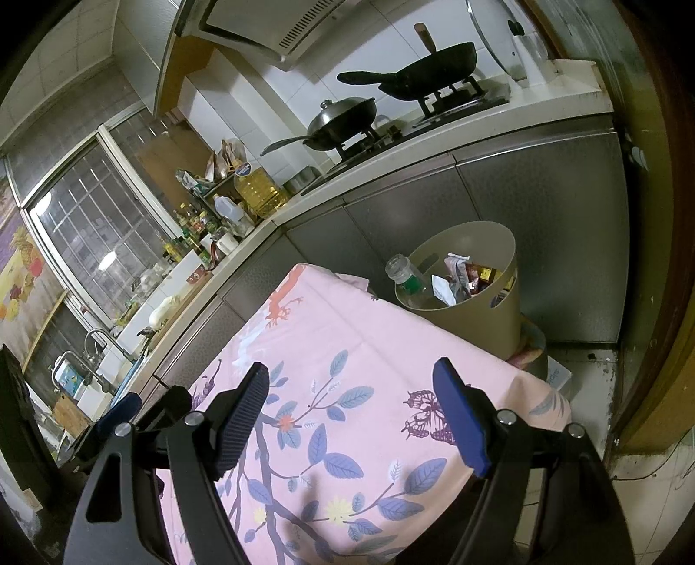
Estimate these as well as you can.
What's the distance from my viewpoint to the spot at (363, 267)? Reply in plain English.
The distance between the lens and the spot at (363, 267) is 37.4 in.
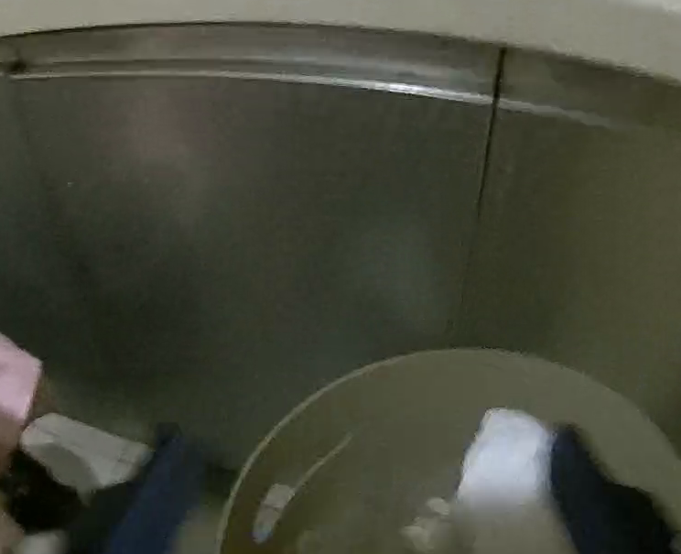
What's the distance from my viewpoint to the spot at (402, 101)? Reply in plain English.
The distance between the lens and the spot at (402, 101) is 12.7 in.
